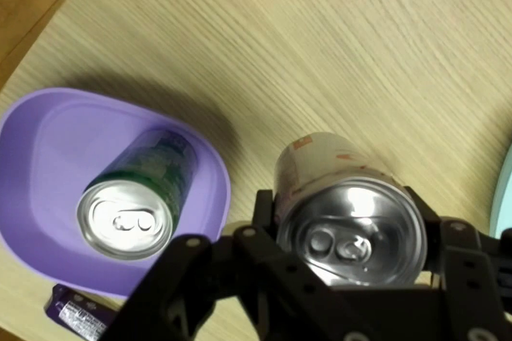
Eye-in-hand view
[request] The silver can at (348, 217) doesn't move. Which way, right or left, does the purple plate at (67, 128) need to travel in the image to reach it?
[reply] right
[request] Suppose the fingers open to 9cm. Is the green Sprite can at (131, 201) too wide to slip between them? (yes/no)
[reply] no
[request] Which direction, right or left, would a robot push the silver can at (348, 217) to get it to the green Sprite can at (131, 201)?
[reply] left
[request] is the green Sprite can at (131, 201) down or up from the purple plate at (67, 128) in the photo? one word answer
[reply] down
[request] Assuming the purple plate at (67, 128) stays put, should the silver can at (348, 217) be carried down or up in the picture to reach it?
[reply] up
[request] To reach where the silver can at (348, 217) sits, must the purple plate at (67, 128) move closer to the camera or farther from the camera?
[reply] closer
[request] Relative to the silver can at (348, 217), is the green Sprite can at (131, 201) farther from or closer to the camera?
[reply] farther
